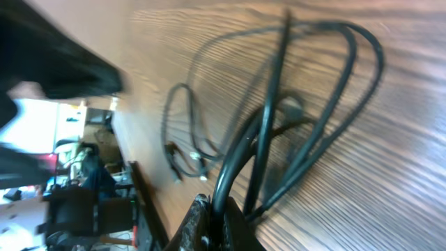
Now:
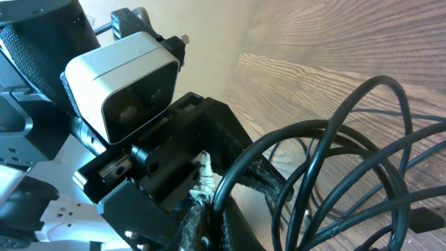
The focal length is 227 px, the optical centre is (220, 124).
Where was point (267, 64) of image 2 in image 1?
[155, 17]
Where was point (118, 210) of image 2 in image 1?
moved
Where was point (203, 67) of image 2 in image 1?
[89, 30]
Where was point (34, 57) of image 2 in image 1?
moved
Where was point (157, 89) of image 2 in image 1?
moved
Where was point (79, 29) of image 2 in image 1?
moved
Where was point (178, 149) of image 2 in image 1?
out of view
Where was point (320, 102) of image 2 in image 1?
[200, 42]
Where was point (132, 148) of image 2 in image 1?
out of view
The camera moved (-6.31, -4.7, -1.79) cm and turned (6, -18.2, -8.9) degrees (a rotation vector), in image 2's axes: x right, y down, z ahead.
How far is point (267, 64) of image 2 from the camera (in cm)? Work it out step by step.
Same point in image 1: (155, 17)
Lens distortion: small
Without the rotation = (155, 17) rotated by (-6, 18.2, 8.9) degrees = (244, 45)
Parallax in x = 244 - 267 = -23 px
Pixels from centre = 244 - 220 = 24 px
Depth = (focal length · move right - pixels from centre · move ahead) / parallax = (227 · (-6.31) - 24 · (-1.79)) / (-23) = (-1432.37 - (-42.96)) / (-23) = -1389.41 / (-23) = 60.4 cm
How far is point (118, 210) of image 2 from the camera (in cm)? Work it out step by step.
Same point in image 1: it moved, so can't triangulate
Depth ≈ 11.5 cm
